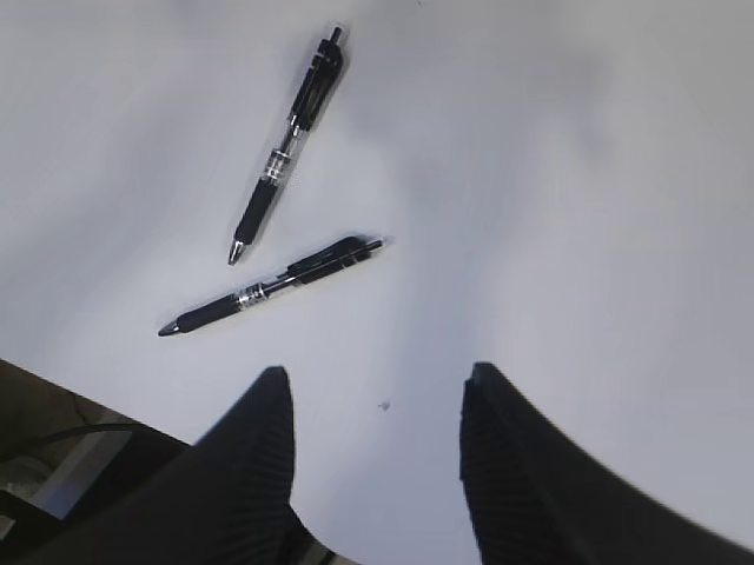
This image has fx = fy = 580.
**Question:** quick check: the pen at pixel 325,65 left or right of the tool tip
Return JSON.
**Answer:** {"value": "left"}

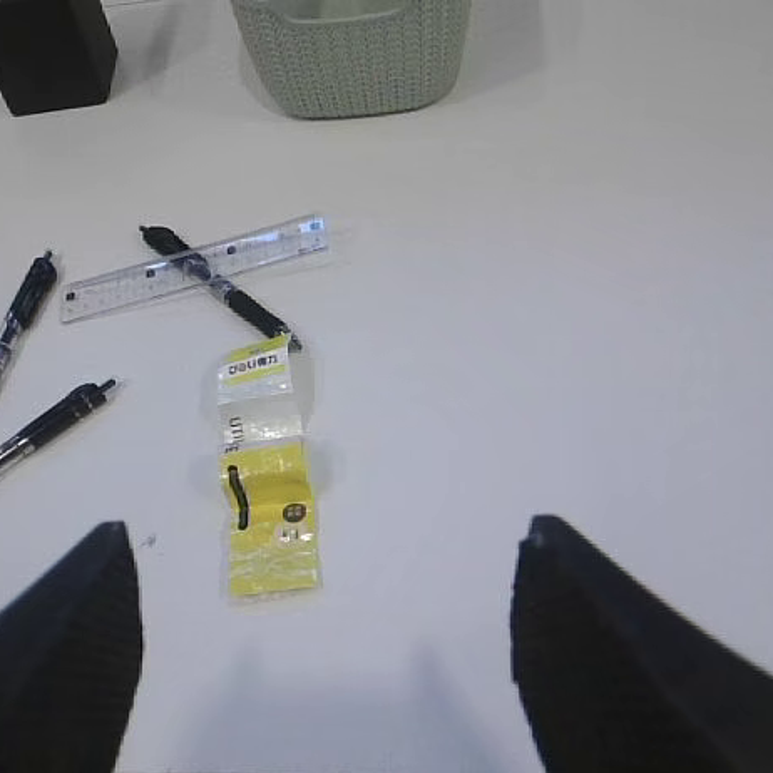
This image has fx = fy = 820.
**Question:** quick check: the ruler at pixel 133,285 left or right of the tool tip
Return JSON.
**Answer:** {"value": "left"}

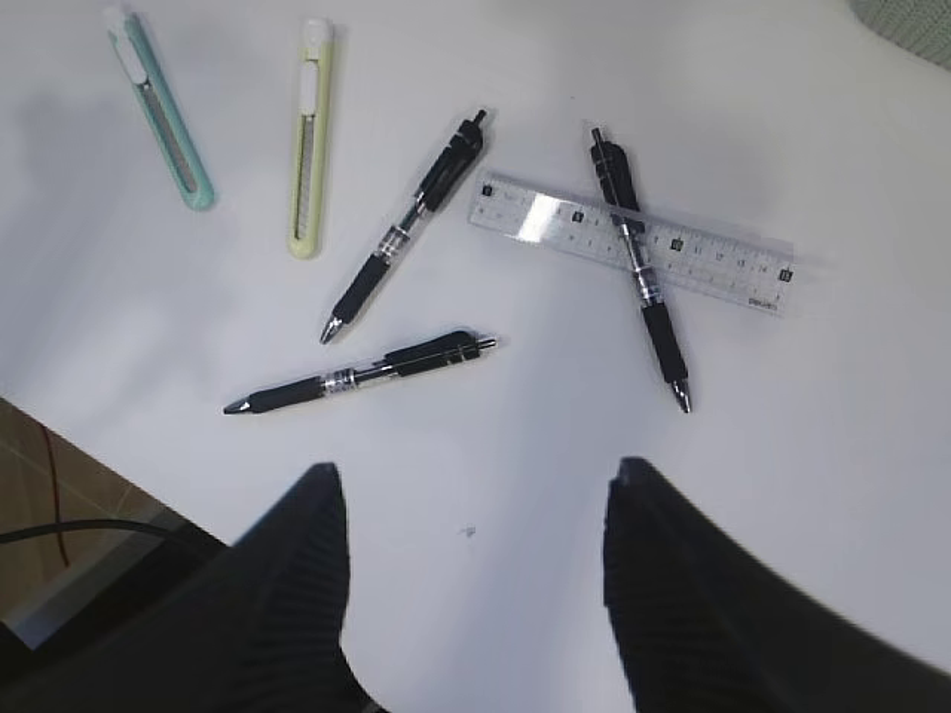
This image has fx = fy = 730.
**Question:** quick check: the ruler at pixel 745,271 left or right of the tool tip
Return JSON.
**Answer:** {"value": "right"}

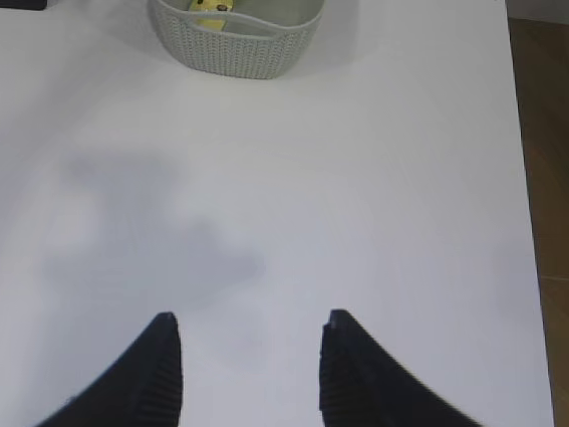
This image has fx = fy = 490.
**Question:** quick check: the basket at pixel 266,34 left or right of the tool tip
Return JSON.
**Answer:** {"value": "right"}

